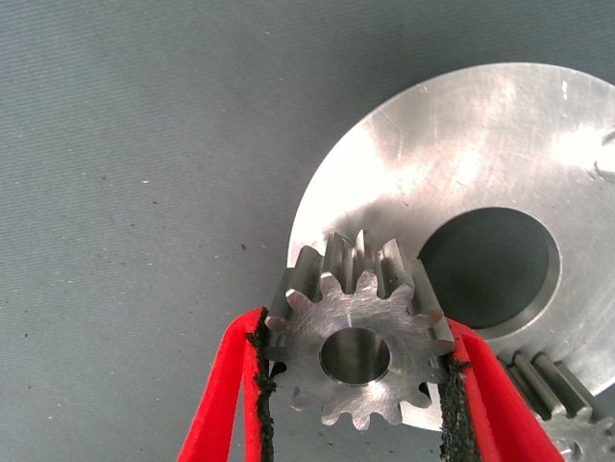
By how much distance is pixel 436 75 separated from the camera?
0.114 meters

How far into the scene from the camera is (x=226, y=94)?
0.118 metres

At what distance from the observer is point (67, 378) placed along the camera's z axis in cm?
15.6

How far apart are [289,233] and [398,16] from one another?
0.248 ft

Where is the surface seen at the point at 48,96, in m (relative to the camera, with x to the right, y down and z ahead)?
(-0.087, -0.045, 0.121)

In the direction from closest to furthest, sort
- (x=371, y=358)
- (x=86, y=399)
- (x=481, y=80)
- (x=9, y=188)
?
1. (x=371, y=358)
2. (x=481, y=80)
3. (x=9, y=188)
4. (x=86, y=399)

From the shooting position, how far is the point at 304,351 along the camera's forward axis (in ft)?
0.268

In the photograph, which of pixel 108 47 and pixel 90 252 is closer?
pixel 108 47

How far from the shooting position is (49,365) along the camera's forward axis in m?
0.155

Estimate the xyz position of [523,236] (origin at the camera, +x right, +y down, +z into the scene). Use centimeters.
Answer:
(7.2, 0.1, 12.7)

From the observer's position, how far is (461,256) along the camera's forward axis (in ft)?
0.428

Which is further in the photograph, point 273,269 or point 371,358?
point 273,269

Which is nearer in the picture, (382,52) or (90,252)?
(382,52)

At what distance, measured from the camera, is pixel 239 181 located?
12.7 cm

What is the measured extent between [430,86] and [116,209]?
0.368 ft

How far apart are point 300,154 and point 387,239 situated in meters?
0.040

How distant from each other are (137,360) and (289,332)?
103 millimetres

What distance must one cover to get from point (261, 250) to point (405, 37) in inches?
3.26

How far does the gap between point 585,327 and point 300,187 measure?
11.1 cm

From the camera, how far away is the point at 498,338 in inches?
5.25

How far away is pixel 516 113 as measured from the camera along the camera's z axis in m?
0.109

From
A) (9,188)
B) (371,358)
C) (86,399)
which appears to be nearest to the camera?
(371,358)

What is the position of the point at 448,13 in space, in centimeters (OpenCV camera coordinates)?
(4.0, -6.5, 10.9)
